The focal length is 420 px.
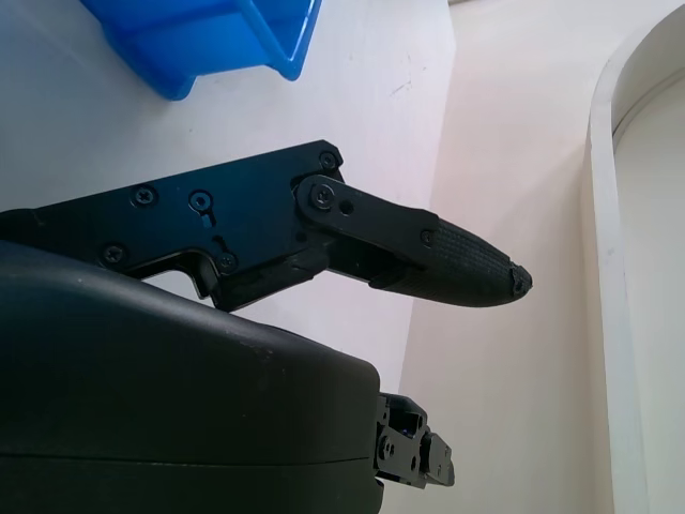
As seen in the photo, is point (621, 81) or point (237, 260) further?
point (621, 81)

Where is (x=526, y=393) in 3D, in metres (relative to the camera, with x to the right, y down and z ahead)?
(0.266, 0.207, 0.639)

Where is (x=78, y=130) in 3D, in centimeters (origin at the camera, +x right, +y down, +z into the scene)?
(-10.9, -5.1, 16.7)

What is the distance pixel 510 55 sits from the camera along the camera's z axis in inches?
36.99

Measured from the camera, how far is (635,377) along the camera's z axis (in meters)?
0.47

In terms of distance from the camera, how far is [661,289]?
0.63 meters

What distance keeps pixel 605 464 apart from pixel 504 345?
22.3cm

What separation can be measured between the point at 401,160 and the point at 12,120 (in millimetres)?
389

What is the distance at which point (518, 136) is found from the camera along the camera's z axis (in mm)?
839

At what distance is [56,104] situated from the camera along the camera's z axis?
0.16 m

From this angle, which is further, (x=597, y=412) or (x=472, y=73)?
(x=472, y=73)

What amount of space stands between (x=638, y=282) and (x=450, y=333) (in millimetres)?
303

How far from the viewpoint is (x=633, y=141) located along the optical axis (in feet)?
2.45

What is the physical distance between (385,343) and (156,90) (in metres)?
0.34

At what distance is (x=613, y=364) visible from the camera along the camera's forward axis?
1.593 feet

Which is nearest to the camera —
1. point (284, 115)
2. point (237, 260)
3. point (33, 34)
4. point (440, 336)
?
point (237, 260)

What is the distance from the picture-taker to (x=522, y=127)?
2.766ft

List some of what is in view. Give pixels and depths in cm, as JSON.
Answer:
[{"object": "blue tray", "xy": [202, 38], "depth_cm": 16.2}]
